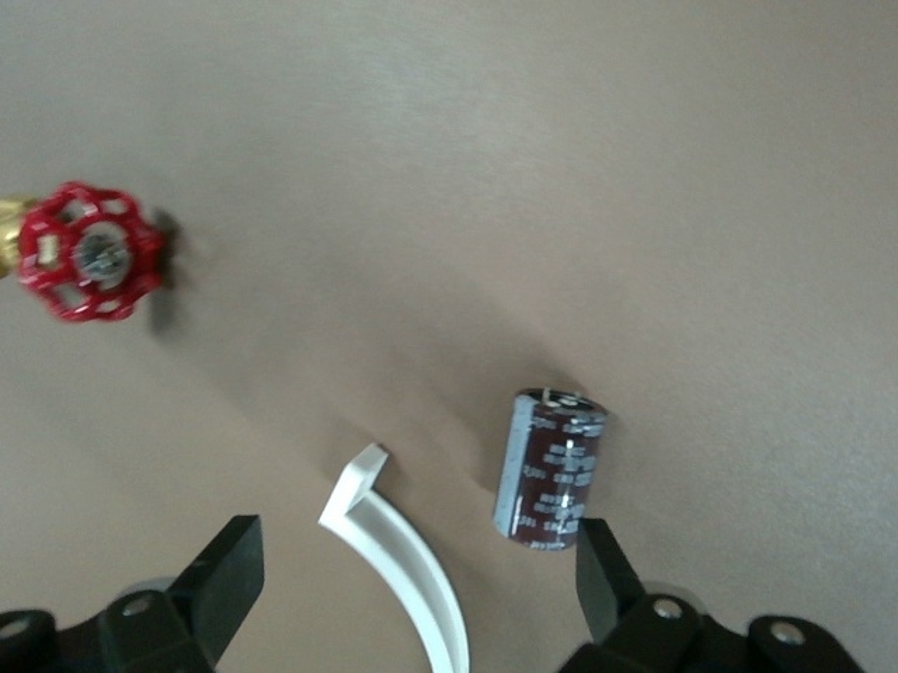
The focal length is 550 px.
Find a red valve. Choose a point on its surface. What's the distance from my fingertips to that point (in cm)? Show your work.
Where the fingertips would meet: pixel (419, 547), depth ≈ 16.4 cm
Red valve: pixel (89, 248), depth ≈ 18.7 cm
Forward = object depth − fingertip depth = 18.7 − 16.4 = 2.3 cm
Right of the fingertips ≈ -11.6 cm
Down from the fingertips ≈ -9.5 cm
Straight-line distance = √(forward² + right² + down²) = √(2.3² + (-11.6)² + (-9.5)²) = 15.2 cm
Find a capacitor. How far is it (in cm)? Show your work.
Pixel: (556, 426)
Edge pixels: (506, 461), (593, 477)
Span in pixels = √((593 − 506)² + (477 − 461)²) = 88 px
Actual span ≈ 2.8 cm
Depth = focal length × actual span ÷ span in pixels = 550 × 2.8 ÷ 88 = 17.5 cm
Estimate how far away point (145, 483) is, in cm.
23.8
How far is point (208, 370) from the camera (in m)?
0.224
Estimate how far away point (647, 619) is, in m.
0.102
